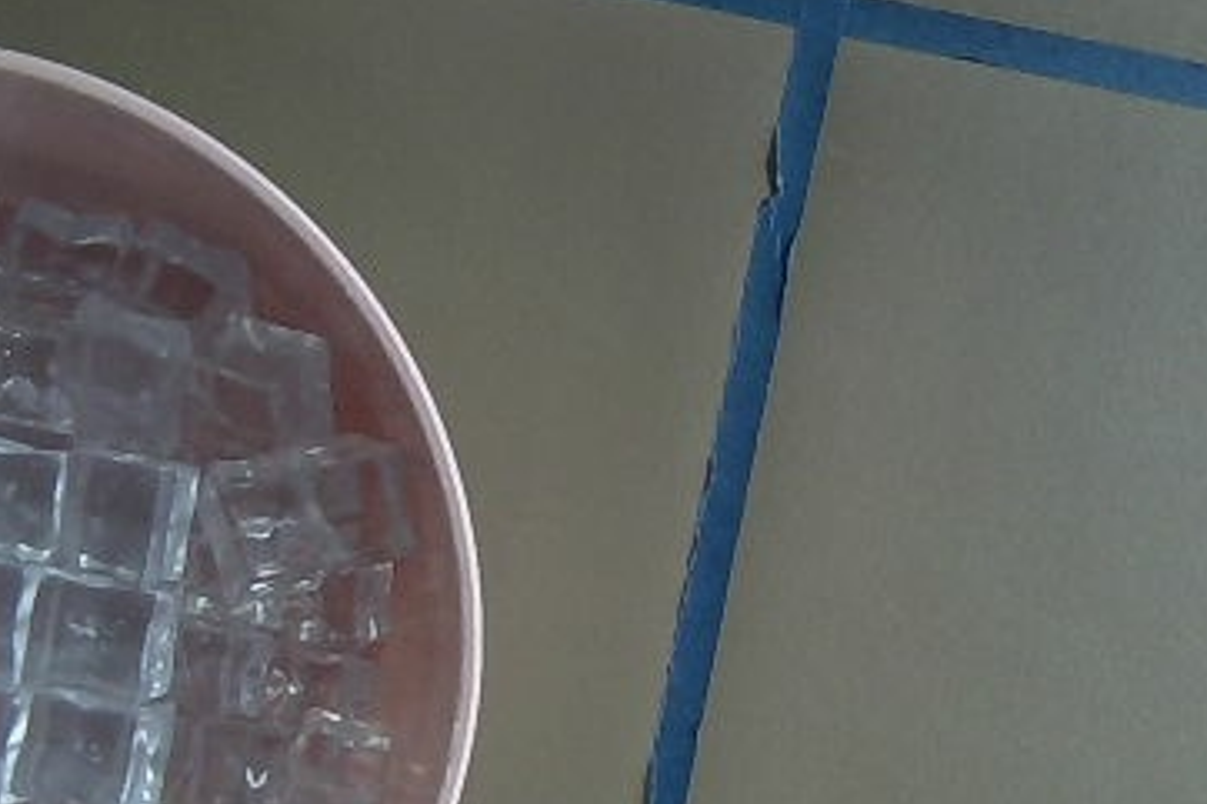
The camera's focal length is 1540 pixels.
[INFO] the ice at 121,355 span across: 26mm
[INFO] depth reading for the ice at 121,355: 308mm
